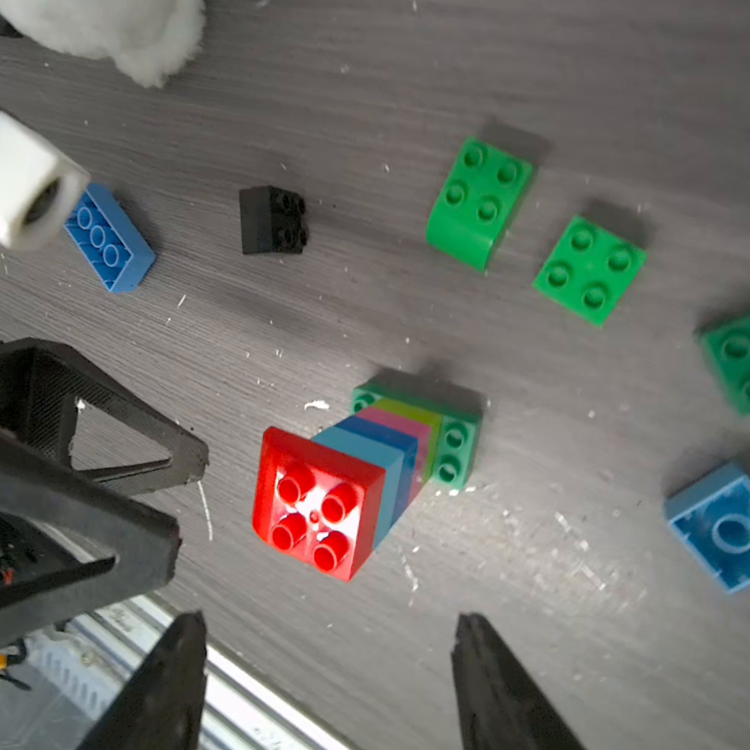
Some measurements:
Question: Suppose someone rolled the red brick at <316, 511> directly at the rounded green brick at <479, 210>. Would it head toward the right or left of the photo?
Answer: right

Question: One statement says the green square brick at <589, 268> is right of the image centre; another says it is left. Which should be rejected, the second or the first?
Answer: the second

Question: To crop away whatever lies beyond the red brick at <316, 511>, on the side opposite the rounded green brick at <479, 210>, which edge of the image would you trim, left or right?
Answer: left

